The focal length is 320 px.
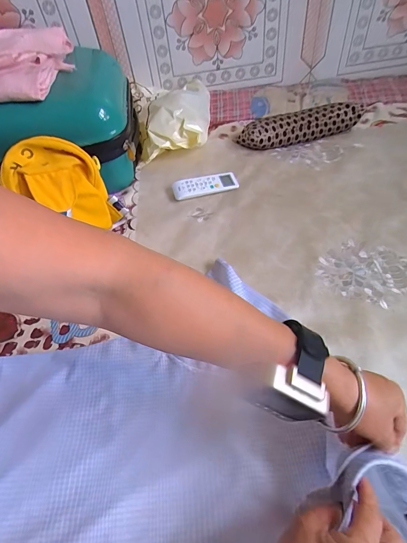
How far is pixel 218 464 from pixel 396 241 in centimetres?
45.9

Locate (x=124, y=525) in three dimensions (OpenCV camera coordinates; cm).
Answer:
(-8.2, 26.2, 33.4)

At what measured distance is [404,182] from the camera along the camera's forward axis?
650mm

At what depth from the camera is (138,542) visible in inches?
12.86

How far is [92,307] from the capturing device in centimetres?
23.1

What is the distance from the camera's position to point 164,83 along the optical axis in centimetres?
84.4

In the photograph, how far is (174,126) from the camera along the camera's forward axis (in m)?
0.704

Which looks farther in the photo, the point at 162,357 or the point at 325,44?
the point at 325,44

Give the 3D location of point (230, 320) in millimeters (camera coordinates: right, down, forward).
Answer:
(20, 37, 245)

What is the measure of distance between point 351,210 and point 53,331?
568mm

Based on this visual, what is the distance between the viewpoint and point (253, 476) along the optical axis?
13.94 inches

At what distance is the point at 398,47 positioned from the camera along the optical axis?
85.4cm

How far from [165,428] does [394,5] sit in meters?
1.065

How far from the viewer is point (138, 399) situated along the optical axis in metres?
0.426

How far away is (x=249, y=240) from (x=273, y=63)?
1.881 ft

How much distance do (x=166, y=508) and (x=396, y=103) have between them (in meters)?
1.000

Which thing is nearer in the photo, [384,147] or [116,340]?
[116,340]

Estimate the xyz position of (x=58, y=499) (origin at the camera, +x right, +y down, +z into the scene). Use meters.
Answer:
(-0.159, 0.249, 0.355)

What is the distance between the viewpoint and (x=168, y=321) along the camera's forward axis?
9.35 inches

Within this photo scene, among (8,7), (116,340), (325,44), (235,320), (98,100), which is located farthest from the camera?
(325,44)

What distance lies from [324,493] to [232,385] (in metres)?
0.155

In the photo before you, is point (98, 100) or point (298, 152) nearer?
point (98, 100)

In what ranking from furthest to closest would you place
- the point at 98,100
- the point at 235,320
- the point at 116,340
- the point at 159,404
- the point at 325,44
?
the point at 325,44 → the point at 98,100 → the point at 116,340 → the point at 159,404 → the point at 235,320
